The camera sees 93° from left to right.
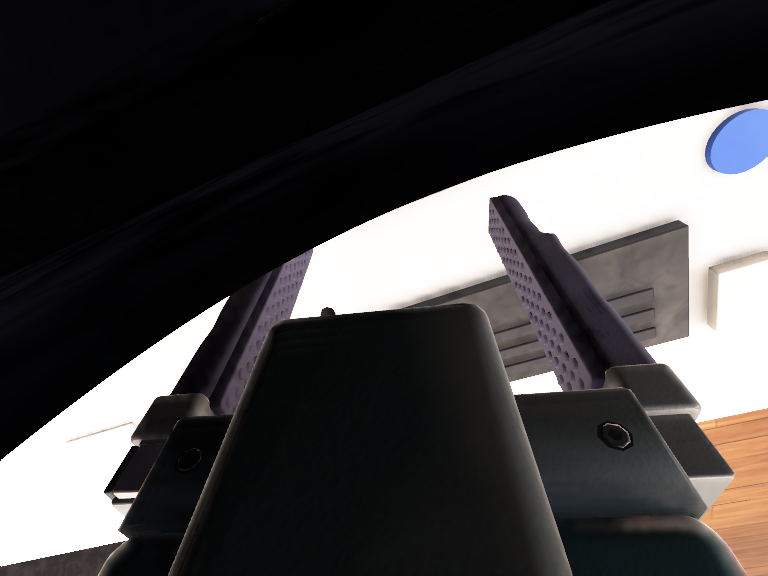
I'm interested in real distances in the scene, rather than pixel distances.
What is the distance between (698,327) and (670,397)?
541mm

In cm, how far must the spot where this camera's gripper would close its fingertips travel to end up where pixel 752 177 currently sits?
44.1

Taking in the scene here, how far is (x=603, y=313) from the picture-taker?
0.295 feet

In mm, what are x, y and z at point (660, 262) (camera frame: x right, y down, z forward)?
(311, -29, 412)

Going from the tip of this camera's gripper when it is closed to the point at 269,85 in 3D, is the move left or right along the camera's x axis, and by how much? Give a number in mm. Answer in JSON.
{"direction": "left", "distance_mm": 47}

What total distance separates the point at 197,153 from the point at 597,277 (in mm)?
427

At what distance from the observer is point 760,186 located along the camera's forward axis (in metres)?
0.384

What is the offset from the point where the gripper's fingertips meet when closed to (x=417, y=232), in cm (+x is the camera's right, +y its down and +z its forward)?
(3.3, -3.6, 25.8)

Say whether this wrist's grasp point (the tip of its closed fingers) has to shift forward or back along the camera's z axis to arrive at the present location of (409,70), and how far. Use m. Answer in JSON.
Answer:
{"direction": "back", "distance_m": 0.046}

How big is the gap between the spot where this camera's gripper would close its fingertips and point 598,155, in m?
0.317

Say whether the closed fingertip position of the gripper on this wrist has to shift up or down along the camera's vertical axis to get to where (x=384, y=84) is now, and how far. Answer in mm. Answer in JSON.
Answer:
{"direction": "up", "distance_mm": 40}

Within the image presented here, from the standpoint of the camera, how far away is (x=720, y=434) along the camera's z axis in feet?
5.460

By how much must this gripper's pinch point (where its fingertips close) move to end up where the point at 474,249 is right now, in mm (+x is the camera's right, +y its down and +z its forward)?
(101, -17, 266)

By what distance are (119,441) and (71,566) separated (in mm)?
1202

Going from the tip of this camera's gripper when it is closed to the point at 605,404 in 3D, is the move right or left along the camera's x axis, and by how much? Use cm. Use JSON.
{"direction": "right", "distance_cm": 3.0}

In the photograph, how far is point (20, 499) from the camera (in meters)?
0.747

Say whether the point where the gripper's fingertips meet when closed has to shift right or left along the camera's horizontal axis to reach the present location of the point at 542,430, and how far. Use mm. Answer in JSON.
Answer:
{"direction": "right", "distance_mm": 19}

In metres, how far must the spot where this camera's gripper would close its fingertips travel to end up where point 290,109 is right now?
0.063

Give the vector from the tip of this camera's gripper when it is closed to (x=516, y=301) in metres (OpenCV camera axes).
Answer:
(0.155, 0.045, 0.279)

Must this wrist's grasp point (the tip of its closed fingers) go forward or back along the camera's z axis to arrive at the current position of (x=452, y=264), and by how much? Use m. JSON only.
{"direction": "forward", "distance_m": 0.277}
